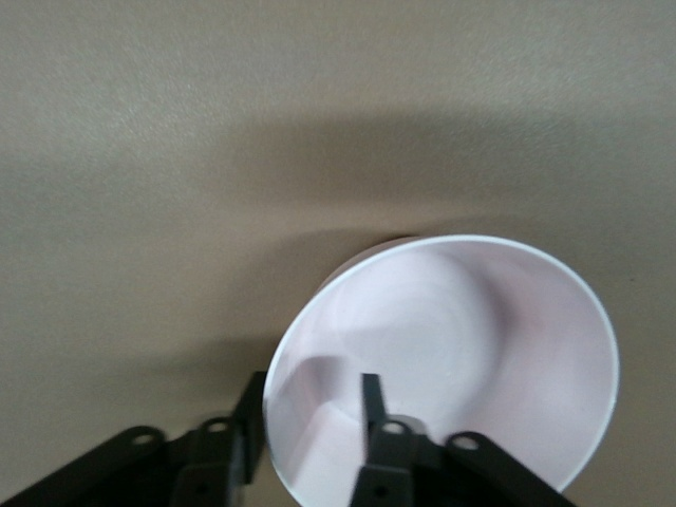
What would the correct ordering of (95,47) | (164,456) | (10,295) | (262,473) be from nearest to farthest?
(164,456), (95,47), (10,295), (262,473)

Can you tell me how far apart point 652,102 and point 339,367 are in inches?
6.26

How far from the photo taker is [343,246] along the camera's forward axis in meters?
0.161

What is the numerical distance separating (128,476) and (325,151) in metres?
0.115

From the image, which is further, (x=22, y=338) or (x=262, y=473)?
(x=262, y=473)

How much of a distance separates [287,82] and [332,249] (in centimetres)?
6.2

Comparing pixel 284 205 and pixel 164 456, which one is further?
pixel 284 205

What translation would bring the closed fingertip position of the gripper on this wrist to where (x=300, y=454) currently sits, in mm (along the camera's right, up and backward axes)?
(-4, -6, 23)

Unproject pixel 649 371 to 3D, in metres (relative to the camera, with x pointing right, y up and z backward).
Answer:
(0.146, -0.054, -0.193)

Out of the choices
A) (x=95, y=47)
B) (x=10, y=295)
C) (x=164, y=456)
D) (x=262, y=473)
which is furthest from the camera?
(x=262, y=473)

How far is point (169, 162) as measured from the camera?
0.477 ft

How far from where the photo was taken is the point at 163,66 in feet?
0.447

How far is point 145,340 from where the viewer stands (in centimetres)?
16.4

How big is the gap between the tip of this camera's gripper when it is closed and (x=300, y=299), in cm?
4.6

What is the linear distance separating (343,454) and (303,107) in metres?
0.130

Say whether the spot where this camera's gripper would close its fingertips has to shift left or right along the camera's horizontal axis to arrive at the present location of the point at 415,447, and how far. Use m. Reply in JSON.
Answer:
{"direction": "right", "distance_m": 0.031}

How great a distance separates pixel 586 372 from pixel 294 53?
14.7 centimetres

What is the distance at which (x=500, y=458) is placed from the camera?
10.3 centimetres

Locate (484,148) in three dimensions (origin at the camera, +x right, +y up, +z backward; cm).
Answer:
(5.4, 4.2, -15.5)

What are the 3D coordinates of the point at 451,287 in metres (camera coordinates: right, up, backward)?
(0.043, -0.011, -0.158)

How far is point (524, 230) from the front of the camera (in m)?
0.166

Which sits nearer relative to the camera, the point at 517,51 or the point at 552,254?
the point at 517,51

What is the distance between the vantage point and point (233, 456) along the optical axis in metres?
0.104

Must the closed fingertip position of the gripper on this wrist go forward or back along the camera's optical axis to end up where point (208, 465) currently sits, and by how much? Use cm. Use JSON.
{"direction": "back", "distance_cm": 7.1}

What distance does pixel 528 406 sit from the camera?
0.152m

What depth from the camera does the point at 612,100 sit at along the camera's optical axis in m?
0.154

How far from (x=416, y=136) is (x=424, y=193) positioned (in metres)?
0.022
